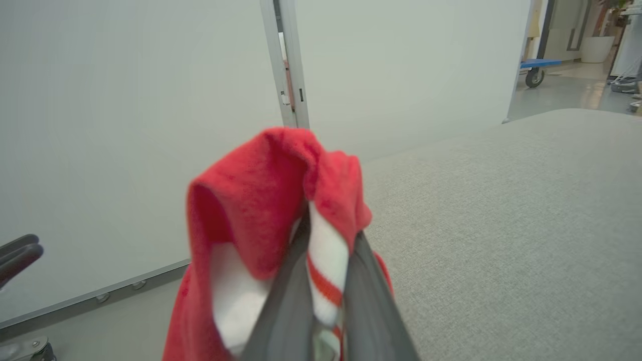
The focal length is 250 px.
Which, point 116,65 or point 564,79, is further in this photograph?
point 564,79

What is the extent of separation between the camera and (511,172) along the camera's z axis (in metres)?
0.413

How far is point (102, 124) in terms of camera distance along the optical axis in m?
0.535

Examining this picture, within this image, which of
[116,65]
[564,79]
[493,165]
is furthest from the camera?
[564,79]

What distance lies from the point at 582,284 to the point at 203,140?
723mm

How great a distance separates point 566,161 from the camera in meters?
0.422

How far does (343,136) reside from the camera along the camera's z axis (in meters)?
0.798

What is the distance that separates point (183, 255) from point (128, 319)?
208 millimetres

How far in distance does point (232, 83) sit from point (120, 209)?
1.413 feet

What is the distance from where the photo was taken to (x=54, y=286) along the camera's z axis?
615mm

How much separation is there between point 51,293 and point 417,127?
122.5cm

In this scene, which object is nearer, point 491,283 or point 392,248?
point 491,283

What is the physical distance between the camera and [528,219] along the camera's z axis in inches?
12.20

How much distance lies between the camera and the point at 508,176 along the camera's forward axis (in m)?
0.404

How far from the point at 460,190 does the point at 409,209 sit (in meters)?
0.098

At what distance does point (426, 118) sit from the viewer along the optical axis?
903 millimetres

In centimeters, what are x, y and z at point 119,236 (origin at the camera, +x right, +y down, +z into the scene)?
(-53.8, 15.3, 63.9)

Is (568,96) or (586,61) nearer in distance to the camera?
(568,96)

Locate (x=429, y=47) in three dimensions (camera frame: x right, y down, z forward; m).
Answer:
(0.354, -0.427, 0.790)

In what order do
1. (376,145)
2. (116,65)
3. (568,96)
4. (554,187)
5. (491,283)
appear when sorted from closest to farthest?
(491,283) → (554,187) → (116,65) → (376,145) → (568,96)

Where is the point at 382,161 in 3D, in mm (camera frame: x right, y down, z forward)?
(132, -38, 523)

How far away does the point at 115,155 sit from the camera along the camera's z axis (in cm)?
56.9

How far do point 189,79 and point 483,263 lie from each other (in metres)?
0.662
